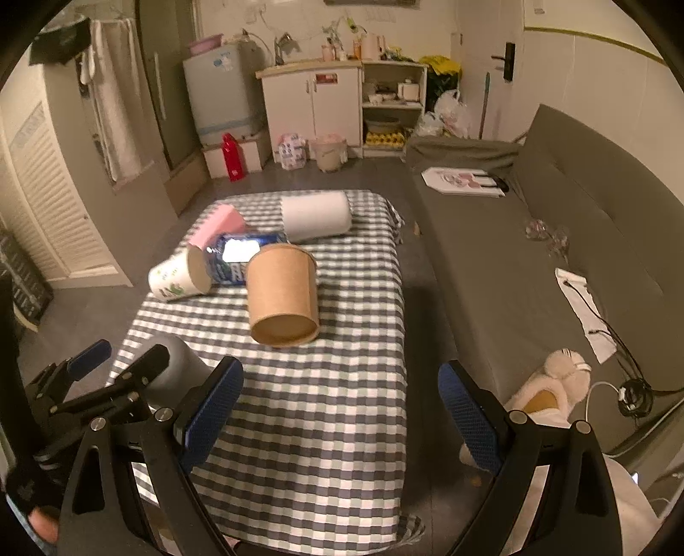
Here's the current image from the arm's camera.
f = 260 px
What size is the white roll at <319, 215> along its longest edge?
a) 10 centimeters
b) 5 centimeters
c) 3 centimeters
a
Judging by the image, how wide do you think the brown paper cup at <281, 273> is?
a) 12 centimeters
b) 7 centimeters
b
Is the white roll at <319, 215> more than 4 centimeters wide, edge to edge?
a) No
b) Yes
b
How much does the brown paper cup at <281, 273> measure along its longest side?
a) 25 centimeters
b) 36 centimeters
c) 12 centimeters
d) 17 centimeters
c
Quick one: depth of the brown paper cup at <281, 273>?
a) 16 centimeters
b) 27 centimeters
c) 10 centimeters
b
